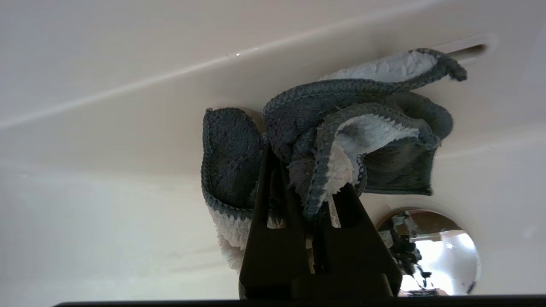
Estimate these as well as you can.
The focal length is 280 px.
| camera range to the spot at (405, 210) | 22 cm |
